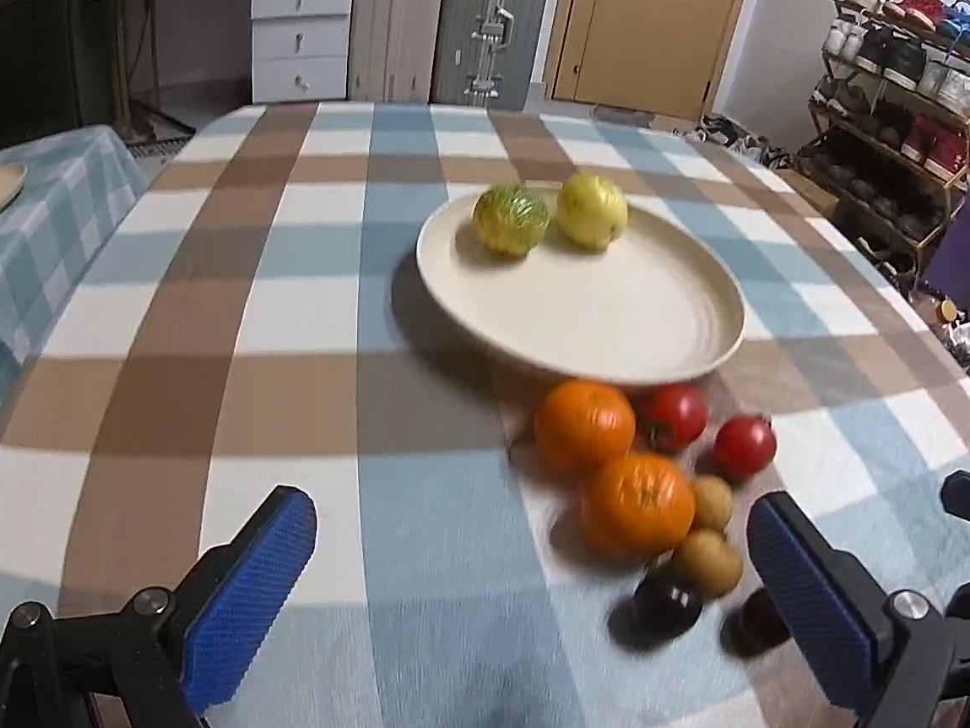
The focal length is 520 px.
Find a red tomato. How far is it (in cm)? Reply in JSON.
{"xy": [673, 415], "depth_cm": 24.6}
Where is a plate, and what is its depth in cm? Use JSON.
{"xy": [645, 312], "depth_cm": 33.5}
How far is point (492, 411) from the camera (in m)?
0.262
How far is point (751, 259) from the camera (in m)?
0.445
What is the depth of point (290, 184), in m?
0.406
